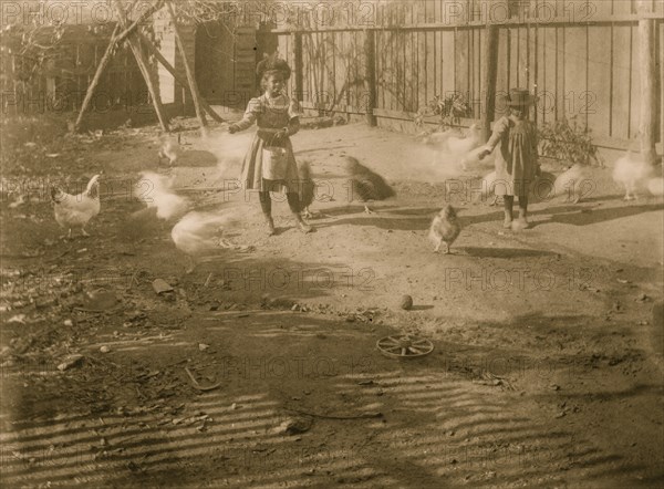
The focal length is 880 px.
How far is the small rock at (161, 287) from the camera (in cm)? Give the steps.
Endpoints: (152, 287), (173, 287)
Actual span ≈ 18.0 cm
Span in the image = 173 - 152 = 21 px
Distance from the camera = focal length * actual span / span in the image = 880 * 18.0 / 21 = 754.3 cm
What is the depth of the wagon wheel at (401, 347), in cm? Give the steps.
Endpoints: (375, 344), (434, 346)
Actual span ≈ 40.7 cm
Span in the image = sqrt((434 - 375)^2 + (346 - 344)^2) = 59 px
Distance from the camera = focal length * actual span / span in the image = 880 * 40.7 / 59 = 607.1 cm
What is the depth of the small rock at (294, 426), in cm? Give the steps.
Endpoints: (276, 427), (312, 424)
Actual span ≈ 20.3 cm
Span in the image = sqrt((312 - 276)^2 + (427 - 424)^2) = 36 px
Distance from the camera = focal length * actual span / span in the image = 880 * 20.3 / 36 = 496.2 cm
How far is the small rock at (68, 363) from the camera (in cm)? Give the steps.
Endpoints: (59, 371), (81, 354)
Actual span ≈ 17.7 cm
Span in the image = sqrt((81 - 59)^2 + (371 - 354)^2) = 28 px
Distance from the camera = focal length * actual span / span in the image = 880 * 17.7 / 28 = 556.3 cm
